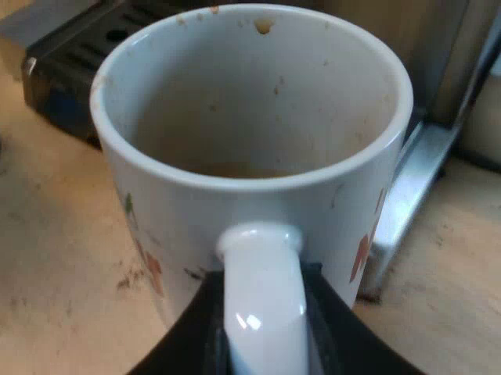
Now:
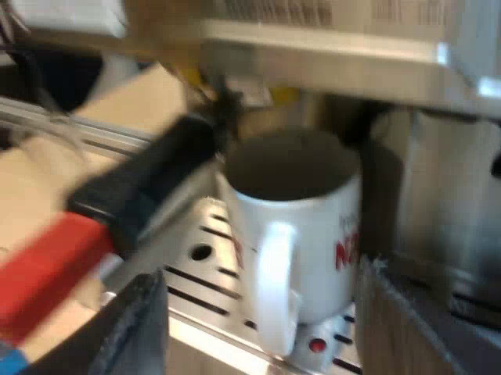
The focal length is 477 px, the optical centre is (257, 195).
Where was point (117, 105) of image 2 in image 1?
out of view
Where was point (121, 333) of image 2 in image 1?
on the gripper
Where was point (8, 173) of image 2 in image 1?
out of view
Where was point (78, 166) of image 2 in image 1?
out of view
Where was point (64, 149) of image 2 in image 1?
out of view
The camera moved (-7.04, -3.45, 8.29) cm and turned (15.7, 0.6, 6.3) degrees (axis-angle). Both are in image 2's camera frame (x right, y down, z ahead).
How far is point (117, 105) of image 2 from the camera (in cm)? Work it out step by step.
Same point in image 1: out of view, so can't triangulate
Depth ≈ 66.6 cm
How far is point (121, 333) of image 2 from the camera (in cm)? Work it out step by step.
Same point in image 1: it moves with the camera, so can't triangulate
Depth ≈ 9.1 cm
